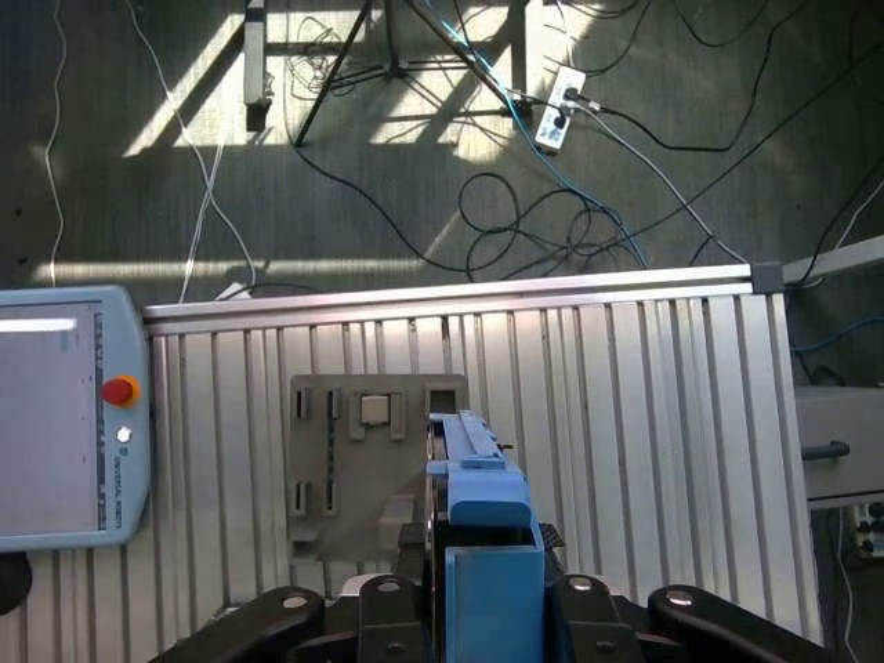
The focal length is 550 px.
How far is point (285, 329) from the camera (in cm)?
66.4
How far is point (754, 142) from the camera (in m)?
1.55
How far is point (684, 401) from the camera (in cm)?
66.0
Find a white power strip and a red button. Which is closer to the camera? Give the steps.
White power strip: at (554, 123), depth ≈ 153.1 cm
Red button: at (118, 392), depth ≈ 60.4 cm
Depths: 60.4 < 153.1
Answer: red button
